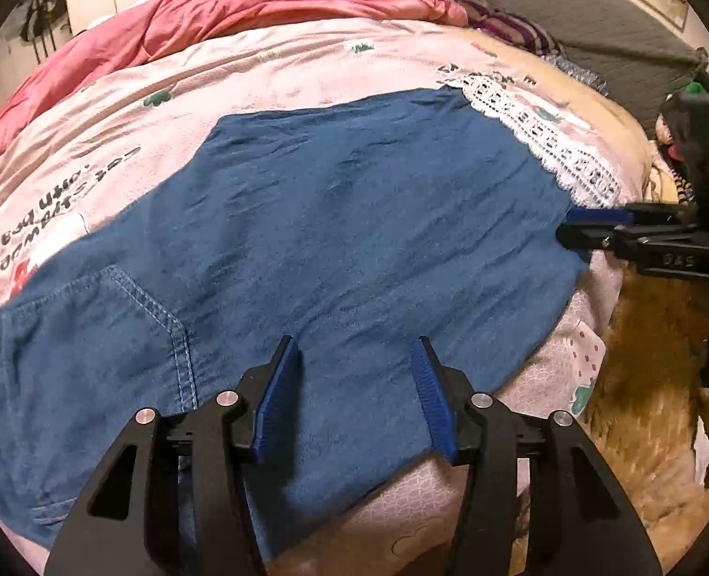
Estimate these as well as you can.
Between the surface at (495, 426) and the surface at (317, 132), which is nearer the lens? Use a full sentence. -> Between the surface at (317, 132) and the surface at (495, 426), the one closer to the camera is the surface at (495, 426).
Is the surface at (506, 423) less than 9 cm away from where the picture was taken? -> yes
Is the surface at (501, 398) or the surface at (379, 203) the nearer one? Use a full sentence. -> Depth-wise, of the surface at (501, 398) and the surface at (379, 203), the nearer is the surface at (501, 398).
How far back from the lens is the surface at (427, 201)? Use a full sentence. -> The photo places the surface at (427, 201) at a depth of 14.8 cm.
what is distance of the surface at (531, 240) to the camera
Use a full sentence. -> The surface at (531, 240) has a depth from the camera of 14.5 cm.
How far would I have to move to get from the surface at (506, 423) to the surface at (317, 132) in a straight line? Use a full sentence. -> In the real scene, the surface at (506, 423) and the surface at (317, 132) are separated by 19.2 cm, point to point.
